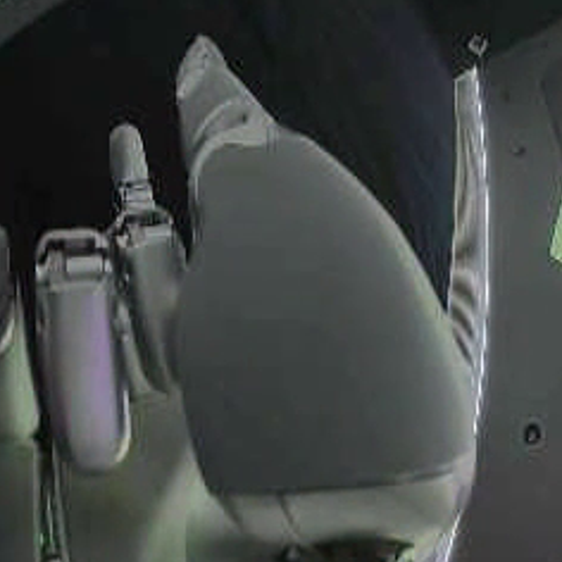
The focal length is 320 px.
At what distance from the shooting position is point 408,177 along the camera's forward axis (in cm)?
158.8

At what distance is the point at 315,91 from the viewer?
1029 millimetres

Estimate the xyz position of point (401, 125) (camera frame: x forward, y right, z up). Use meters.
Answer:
(1.556, 0.654, 0.621)

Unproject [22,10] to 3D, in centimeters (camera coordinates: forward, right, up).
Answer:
(18.7, -24.2, 19.9)

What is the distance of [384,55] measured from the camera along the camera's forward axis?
1468 mm

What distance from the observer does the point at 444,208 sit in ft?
6.662

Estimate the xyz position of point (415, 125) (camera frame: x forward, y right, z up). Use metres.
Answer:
(1.702, 0.806, 0.680)

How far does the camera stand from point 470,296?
189.5 centimetres

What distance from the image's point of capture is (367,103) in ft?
4.268

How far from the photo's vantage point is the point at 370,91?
1326 millimetres

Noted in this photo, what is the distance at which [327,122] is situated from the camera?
107.8 cm

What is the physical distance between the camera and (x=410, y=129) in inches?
64.75
